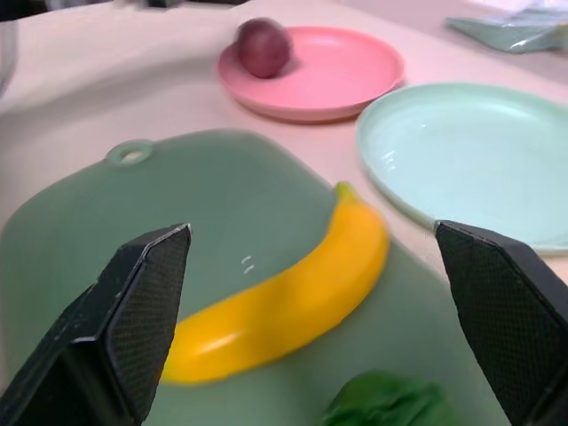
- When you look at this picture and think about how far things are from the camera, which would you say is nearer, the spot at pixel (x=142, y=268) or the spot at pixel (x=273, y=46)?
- the spot at pixel (x=142, y=268)
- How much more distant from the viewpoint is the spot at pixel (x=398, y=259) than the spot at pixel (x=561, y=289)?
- 156 millimeters
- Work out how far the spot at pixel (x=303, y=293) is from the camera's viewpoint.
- 168 millimeters
